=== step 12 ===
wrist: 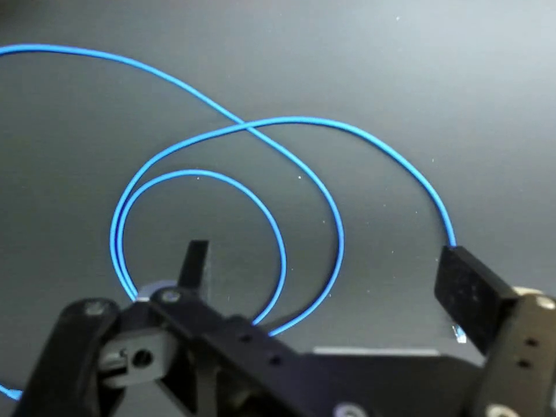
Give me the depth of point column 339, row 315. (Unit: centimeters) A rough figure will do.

53

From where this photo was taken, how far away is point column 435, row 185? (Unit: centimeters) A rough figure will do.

48

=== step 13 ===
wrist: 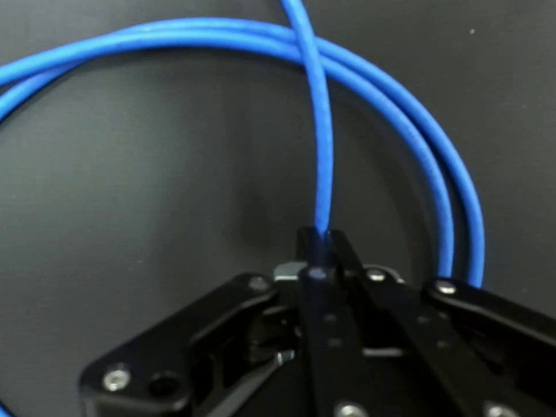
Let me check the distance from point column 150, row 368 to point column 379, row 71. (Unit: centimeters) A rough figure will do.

13

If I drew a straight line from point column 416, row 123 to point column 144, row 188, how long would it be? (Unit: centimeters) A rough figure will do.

11

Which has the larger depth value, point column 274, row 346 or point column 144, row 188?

point column 144, row 188

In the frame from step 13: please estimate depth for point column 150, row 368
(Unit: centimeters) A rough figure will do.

9

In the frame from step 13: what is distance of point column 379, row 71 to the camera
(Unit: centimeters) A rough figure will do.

16

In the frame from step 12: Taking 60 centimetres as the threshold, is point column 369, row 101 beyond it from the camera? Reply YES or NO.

NO

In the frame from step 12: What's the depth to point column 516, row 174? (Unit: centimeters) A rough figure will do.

47

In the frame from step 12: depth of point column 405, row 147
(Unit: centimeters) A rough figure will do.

48

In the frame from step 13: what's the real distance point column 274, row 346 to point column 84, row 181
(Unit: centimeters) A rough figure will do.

10

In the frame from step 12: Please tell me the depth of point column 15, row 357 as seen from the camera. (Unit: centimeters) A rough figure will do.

61

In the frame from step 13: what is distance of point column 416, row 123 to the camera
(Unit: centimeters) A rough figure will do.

17

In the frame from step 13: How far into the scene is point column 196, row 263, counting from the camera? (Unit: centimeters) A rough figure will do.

19

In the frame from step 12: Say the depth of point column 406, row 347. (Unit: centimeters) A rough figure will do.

54

